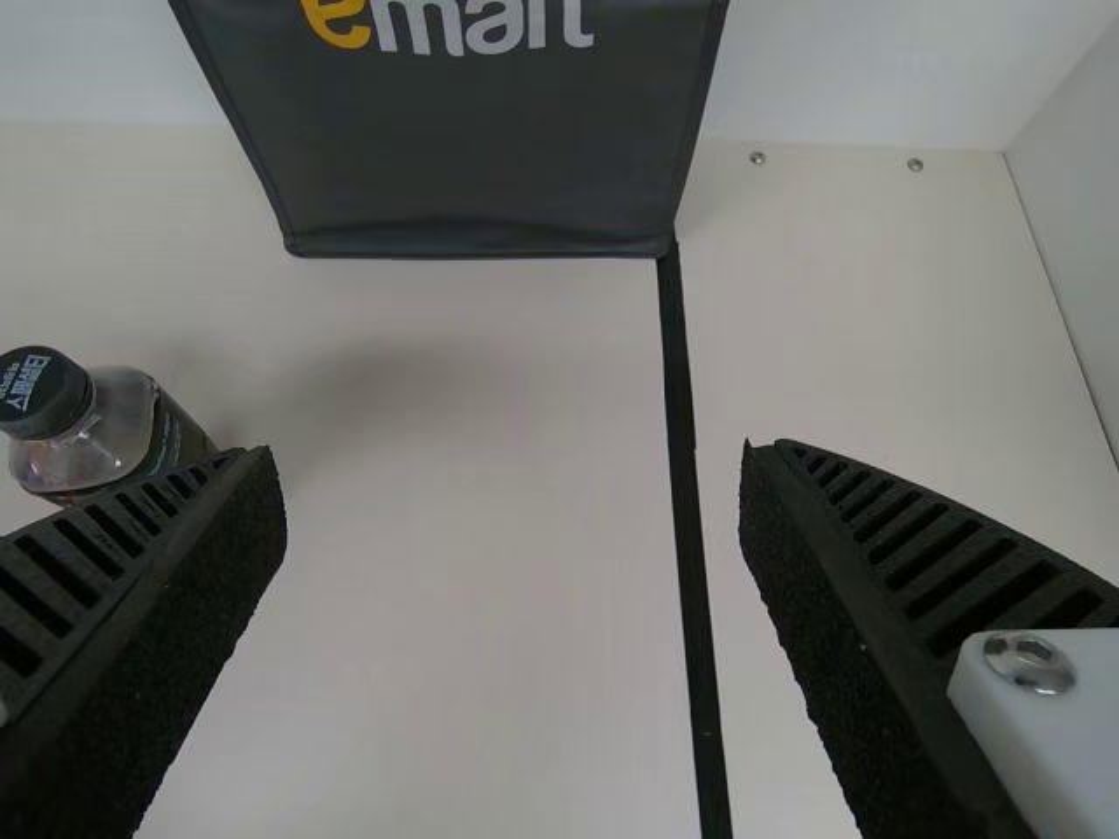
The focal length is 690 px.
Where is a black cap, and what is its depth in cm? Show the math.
Location: (44, 388)
Opposite edges: (46, 348), (46, 437)
Size in pixels = 437 − 348 = 89 px
Physical size ≈ 4.0 cm
Distance = focal length × physical size / size in pixels = 690 × 4.0 / 89 = 31.0 cm
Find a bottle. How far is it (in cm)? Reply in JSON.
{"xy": [91, 429], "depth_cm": 31.4}
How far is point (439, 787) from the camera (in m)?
0.38
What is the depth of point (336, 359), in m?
0.49
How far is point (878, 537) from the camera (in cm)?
8.6
